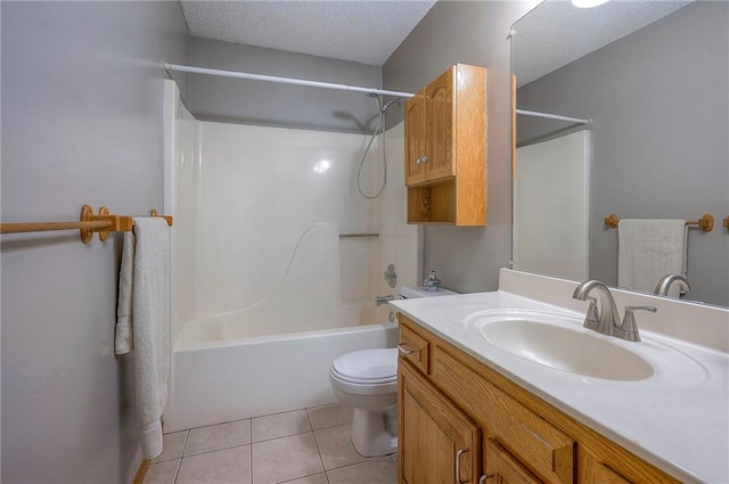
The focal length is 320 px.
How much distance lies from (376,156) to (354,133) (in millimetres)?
279

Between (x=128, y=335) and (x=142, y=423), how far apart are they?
0.28 meters

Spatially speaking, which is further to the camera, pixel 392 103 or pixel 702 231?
pixel 392 103

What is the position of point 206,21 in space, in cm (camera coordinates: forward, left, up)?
(220, 110, 154)

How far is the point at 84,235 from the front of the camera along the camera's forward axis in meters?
0.87

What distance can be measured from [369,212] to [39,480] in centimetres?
244

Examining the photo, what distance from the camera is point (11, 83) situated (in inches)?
23.8

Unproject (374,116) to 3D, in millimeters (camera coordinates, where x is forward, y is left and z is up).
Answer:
(2838, -87, 1128)

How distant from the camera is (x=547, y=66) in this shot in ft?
4.00

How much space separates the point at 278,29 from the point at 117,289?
6.92 ft

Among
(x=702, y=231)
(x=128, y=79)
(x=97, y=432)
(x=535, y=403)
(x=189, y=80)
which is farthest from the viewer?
(x=189, y=80)

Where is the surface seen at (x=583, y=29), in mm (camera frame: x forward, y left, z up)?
(1094, -761, 739)

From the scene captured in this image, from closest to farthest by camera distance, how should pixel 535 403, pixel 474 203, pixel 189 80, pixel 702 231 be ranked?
pixel 535 403
pixel 702 231
pixel 474 203
pixel 189 80

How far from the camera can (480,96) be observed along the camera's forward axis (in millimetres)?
1481

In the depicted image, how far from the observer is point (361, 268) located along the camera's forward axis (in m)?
2.85

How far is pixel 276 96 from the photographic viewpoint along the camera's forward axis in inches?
102

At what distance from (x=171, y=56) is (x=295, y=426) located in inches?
88.0

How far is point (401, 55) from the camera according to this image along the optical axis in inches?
96.8

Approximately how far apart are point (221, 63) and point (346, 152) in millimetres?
1183

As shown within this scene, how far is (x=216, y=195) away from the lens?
2.44 meters

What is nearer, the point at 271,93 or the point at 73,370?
the point at 73,370

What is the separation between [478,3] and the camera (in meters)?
1.57
